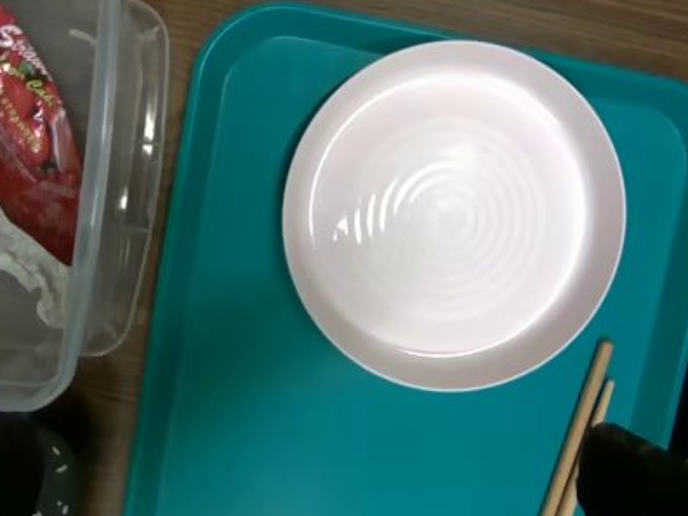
The plate: how wide?
Options: 0.342 meters | 0.187 meters
0.187 meters
